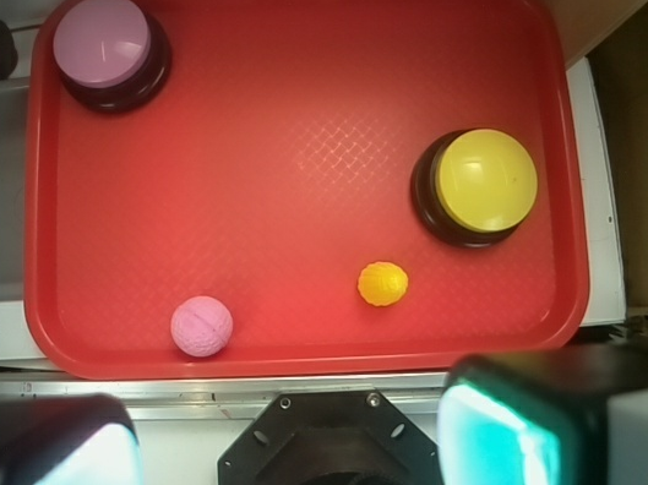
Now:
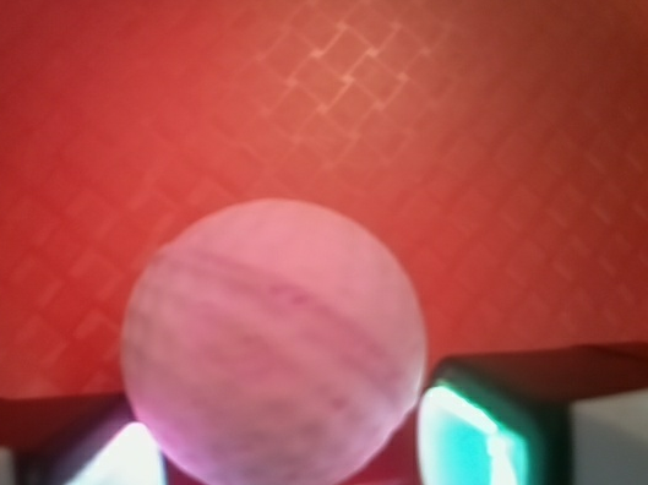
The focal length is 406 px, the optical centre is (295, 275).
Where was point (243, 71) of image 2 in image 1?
[210, 265]
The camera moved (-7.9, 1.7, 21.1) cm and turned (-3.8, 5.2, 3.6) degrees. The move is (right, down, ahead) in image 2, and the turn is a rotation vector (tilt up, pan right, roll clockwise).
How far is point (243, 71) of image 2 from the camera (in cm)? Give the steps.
Same point in image 1: (210, 265)
Lens distortion: small
With the camera's turn undone = (210, 265) rotated by (3.8, -5.2, -3.6) degrees = (169, 244)
Disparity in y = 244 - 71 = 173 px
Pixels from centre = 244 - 275 = -31 px
Depth = (focal length * move down - pixels from centre * move ahead) / disparity = (406 * 1.7 - (-31) * 21.1) / 173 = (690.2 - (-654.1)) / 173 = 1344.3 / 173 = 7.8 cm
